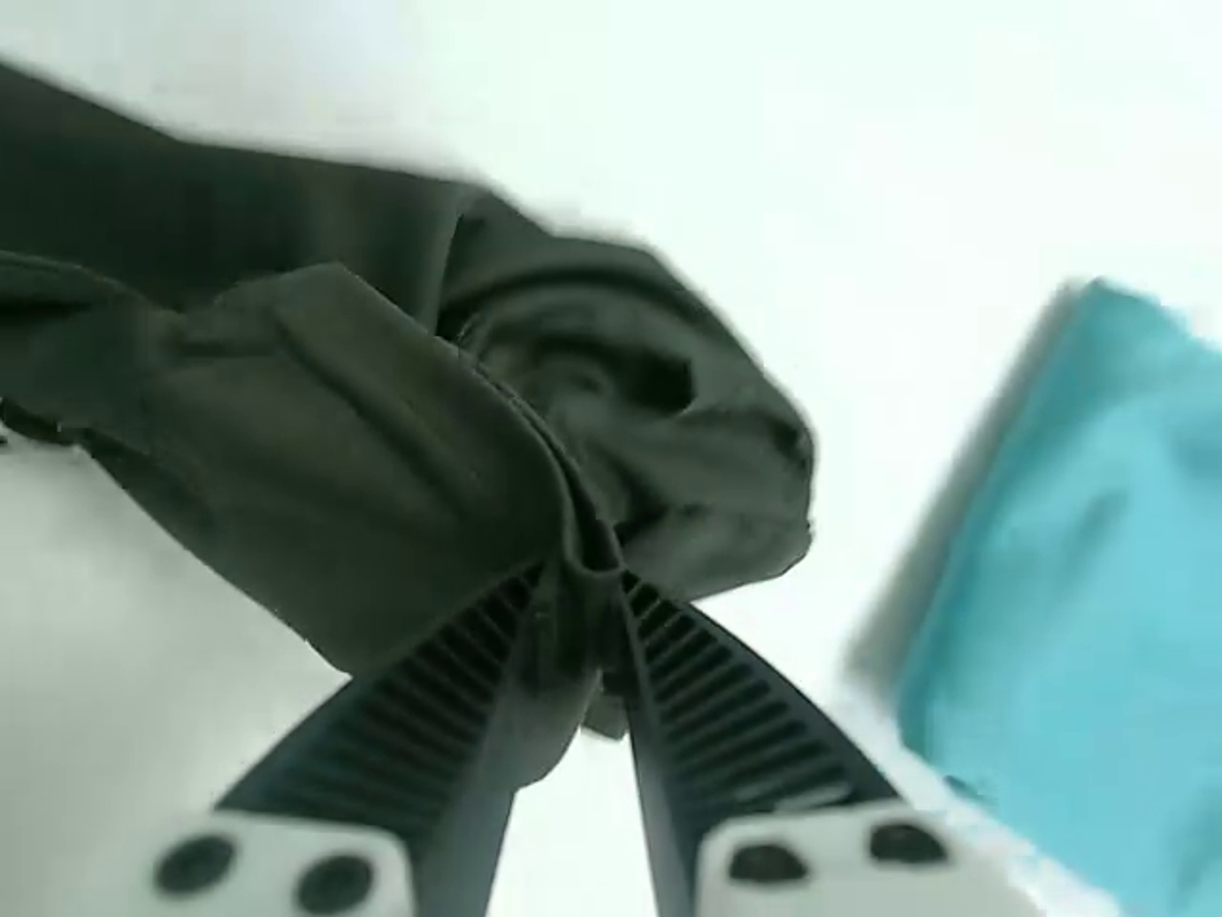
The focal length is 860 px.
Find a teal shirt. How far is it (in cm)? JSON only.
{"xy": [1079, 612], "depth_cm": 22.1}
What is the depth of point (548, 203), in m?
0.232
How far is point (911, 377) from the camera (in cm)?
24.2
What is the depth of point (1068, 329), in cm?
24.1
